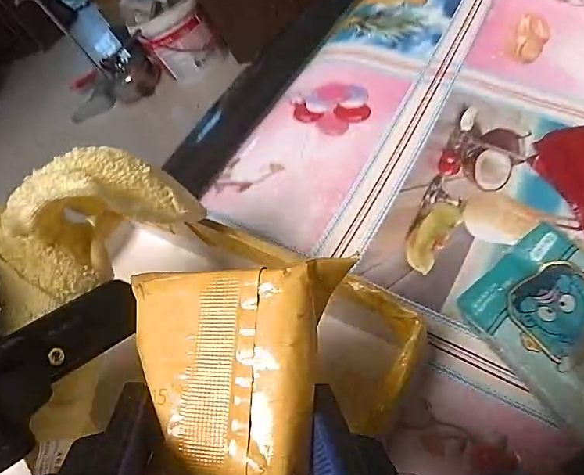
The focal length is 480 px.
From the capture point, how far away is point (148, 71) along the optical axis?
6.365 ft

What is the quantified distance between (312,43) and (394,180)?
0.143 m

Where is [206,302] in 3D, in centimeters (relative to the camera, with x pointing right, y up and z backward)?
(-2.0, -1.5, -10.9)

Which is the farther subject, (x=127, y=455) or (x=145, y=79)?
(x=145, y=79)

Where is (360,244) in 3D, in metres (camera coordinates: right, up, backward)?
(0.032, -0.003, -0.223)

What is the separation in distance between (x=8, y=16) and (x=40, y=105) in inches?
44.12

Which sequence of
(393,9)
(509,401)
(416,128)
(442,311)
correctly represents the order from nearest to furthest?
(509,401) → (442,311) → (416,128) → (393,9)

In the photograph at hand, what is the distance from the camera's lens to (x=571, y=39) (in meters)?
0.246

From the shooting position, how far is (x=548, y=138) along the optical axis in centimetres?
20.9

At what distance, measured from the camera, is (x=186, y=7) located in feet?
5.276

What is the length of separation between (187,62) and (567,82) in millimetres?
1738

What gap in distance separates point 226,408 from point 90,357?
5.7 cm

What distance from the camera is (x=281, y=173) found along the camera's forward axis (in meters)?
0.261

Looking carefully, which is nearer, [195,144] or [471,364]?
[471,364]

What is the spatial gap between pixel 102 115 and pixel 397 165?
2075 mm

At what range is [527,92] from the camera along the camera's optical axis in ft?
0.778

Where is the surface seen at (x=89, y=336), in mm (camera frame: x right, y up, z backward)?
(-60, -29, -132)

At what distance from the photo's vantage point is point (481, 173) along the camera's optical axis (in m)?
0.222

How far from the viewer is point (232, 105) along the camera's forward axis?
324 millimetres

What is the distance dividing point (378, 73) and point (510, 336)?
0.182m

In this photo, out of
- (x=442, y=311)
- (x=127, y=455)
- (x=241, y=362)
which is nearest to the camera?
(x=127, y=455)

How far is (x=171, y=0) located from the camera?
5.232ft

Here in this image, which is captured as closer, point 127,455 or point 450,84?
point 127,455
